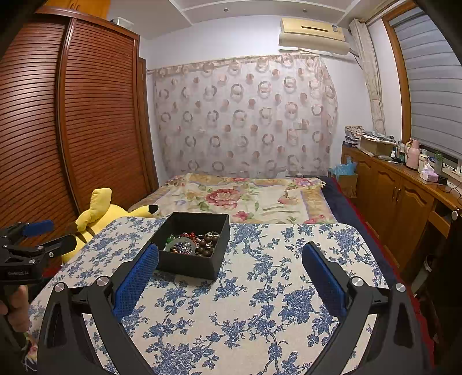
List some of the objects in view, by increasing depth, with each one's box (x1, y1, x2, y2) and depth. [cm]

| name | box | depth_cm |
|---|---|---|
| floral blanket | [30, 217, 386, 375] | 20.6 |
| black open box | [150, 212, 230, 280] | 25.8 |
| yellow plush toy | [62, 188, 158, 263] | 61.4 |
| floral blanket | [129, 173, 337, 224] | 109.8 |
| cardboard box | [328, 171, 357, 198] | 154.7 |
| patterned curtain | [154, 54, 338, 178] | 192.9 |

